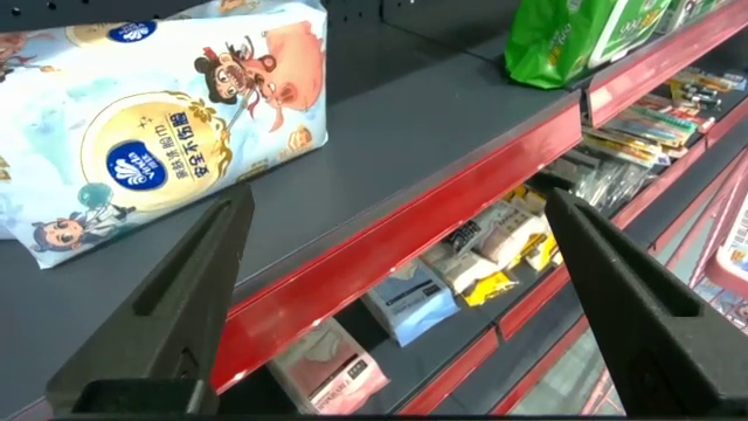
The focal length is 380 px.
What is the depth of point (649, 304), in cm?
8.2
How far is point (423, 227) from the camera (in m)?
0.278
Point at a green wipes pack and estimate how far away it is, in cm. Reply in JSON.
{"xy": [573, 35], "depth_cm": 33.2}
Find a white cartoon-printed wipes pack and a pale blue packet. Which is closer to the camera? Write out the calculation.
White cartoon-printed wipes pack: at (164, 117), depth: about 22.0 cm
Pale blue packet: at (409, 313), depth: about 61.4 cm
Depths: 22.0 < 61.4
Closer to the camera: white cartoon-printed wipes pack
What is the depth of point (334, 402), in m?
0.532
